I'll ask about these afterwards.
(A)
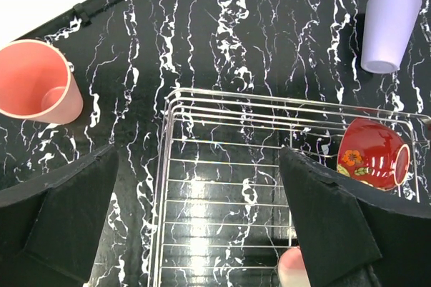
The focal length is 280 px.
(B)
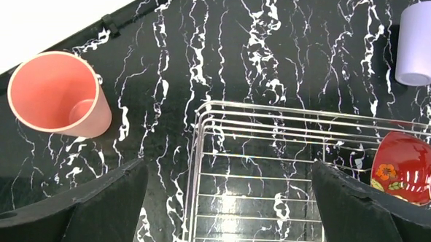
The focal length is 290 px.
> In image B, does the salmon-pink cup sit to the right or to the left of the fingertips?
left
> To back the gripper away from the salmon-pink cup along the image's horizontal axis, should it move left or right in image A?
right
